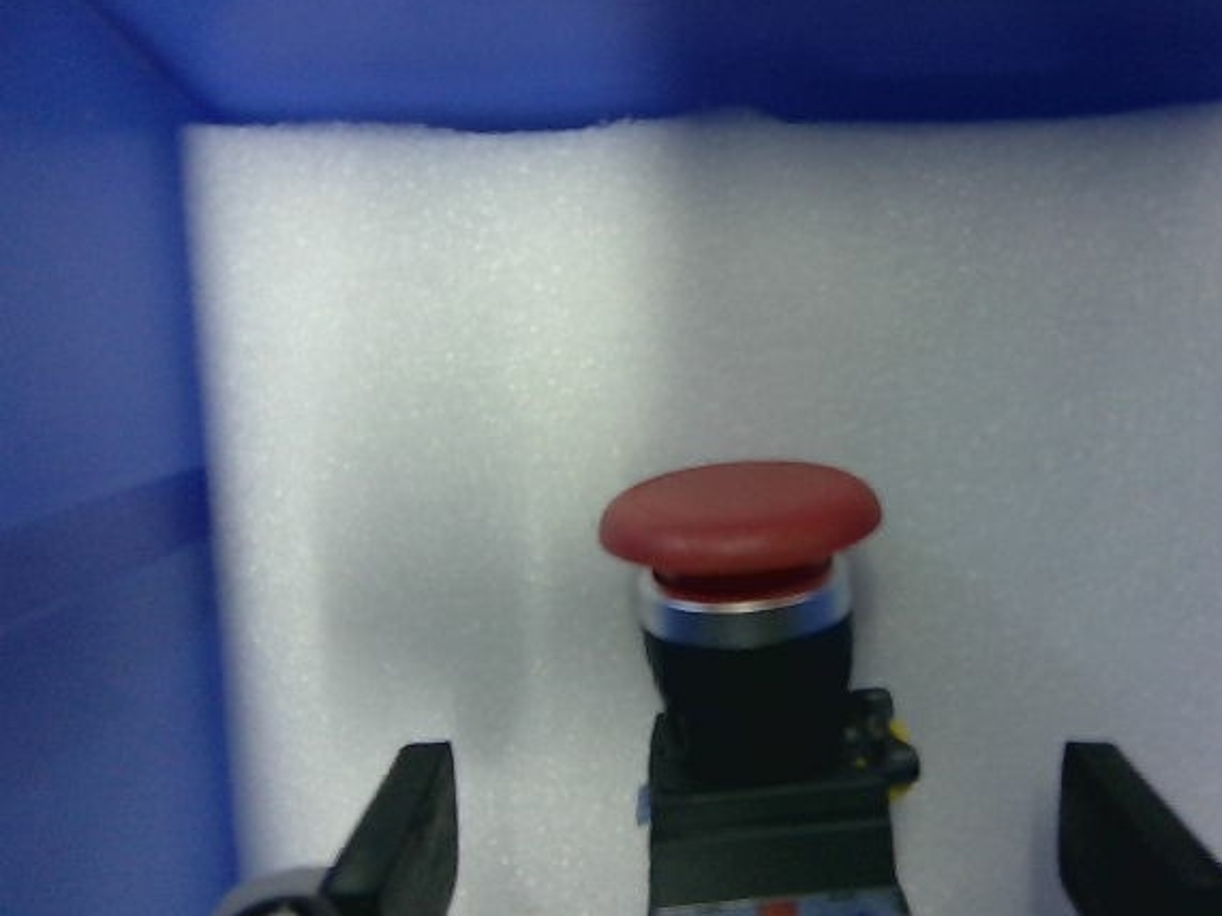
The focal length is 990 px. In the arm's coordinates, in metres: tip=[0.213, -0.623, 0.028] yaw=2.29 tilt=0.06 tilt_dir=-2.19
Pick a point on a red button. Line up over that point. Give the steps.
Red button: at (724, 521)
Going straight down, the gripper lands at: (767, 762)
Gap right in the image ~ -0.007 m
Gap up in the image ~ 0.046 m
Image right, in the arm's axes = (cos(yaw), sin(yaw)) = (cos(2.29), sin(2.29)) = (-0.659, 0.752)
Image up, in the arm's axes = (-sin(yaw), cos(yaw)) = (-0.752, -0.659)
Move = gap right * image right + gap up * image up = -0.007 * (-0.659, 0.752) + 0.046 * (-0.752, -0.659) = (-0.030, -0.036) m
Goal = tip + move = (0.213, -0.623) + (-0.030, -0.036) = (0.183, -0.659) m
Distance to move = sqrt((-0.030)**2 + (-0.036)**2) = 0.047 m
Already lined up (within 0.02 m)? 0.047 >= 0.02, so no
